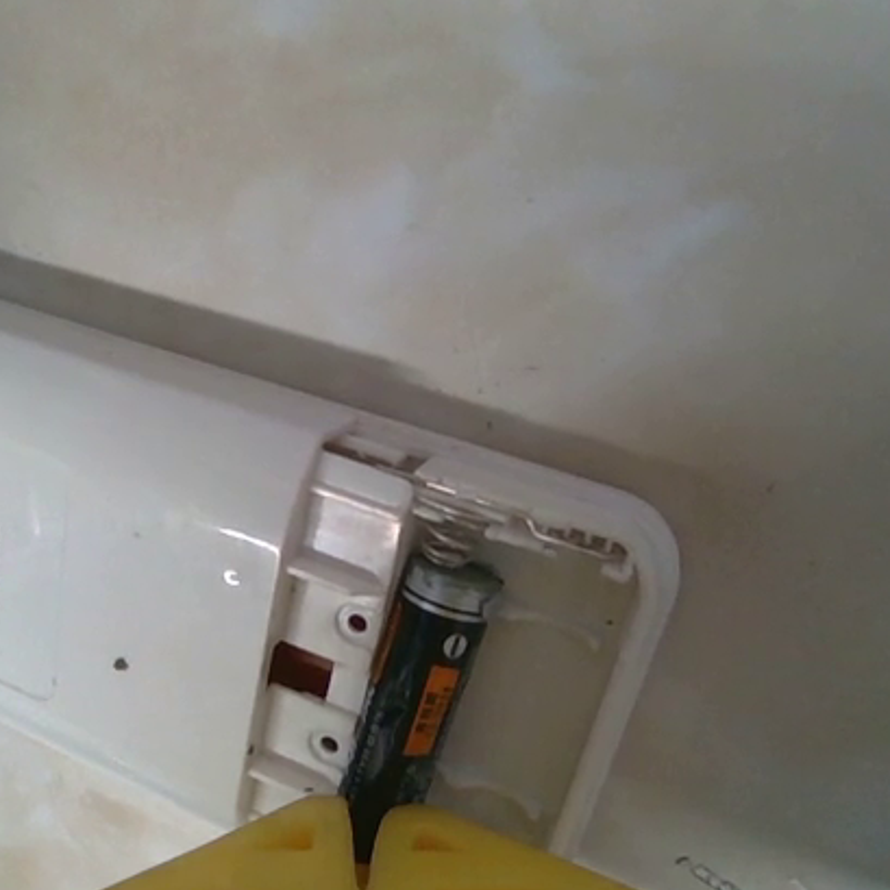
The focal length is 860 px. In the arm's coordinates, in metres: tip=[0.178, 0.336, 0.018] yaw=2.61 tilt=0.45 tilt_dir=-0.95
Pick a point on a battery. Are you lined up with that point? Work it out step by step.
Battery: at (421, 675)
Where the gripper would land: (401, 769)
Error right in the image ~ 0.008 m
Error up in the image ~ 0.021 m
Image right, in the arm's axes = (cos(yaw), sin(yaw)) = (cos(2.61), sin(2.61)) = (-0.862, 0.507)
Image up, in the arm's axes = (-sin(yaw), cos(yaw)) = (-0.507, -0.862)
Move = error right * image right + error up * image up = 0.008 * (-0.862, 0.507) + 0.021 * (-0.507, -0.862) = (-0.018, -0.014) m
Goal = tip + move = (0.178, 0.336) + (-0.018, -0.014) = (0.160, 0.322) m
Length of the move = sqrt((-0.018)**2 + (-0.014)**2) = 0.023 m
Lined up (within 0.02 m)? 0.023 >= 0.02, so no
